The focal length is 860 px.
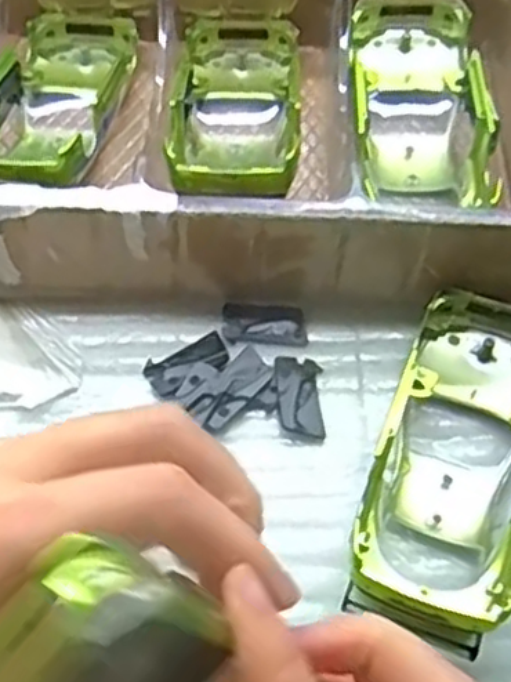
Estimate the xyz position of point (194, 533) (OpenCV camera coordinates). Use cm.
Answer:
(-1.3, 3.9, 17.4)

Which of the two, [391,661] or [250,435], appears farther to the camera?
[250,435]

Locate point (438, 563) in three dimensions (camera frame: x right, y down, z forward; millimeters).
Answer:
(61, 75, 290)

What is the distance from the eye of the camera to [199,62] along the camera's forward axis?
1.369 ft

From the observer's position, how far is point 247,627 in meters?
0.169

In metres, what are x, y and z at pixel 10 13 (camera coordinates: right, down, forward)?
(-0.117, -0.156, 0.410)

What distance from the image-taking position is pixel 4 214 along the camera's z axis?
0.312 m

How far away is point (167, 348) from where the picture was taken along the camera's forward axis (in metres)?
0.338

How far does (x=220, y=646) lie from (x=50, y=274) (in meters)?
0.203

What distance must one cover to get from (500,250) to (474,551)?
0.110 metres

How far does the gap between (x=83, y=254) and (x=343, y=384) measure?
111 millimetres

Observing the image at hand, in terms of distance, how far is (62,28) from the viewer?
0.417 m

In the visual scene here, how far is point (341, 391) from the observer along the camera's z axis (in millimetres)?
332

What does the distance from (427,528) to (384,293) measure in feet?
0.315

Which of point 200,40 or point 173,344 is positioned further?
point 200,40

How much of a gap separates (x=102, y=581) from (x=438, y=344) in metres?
0.222

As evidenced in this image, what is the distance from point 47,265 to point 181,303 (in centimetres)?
5.6

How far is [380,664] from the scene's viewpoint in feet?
0.618

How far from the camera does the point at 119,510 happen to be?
17.2 centimetres

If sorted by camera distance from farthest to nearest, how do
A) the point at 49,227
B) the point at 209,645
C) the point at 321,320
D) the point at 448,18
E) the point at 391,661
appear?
1. the point at 448,18
2. the point at 321,320
3. the point at 49,227
4. the point at 391,661
5. the point at 209,645

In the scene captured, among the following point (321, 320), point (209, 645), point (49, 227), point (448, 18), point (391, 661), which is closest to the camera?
point (209, 645)

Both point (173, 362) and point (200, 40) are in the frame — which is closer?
point (173, 362)

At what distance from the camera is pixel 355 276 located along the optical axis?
34.1 cm
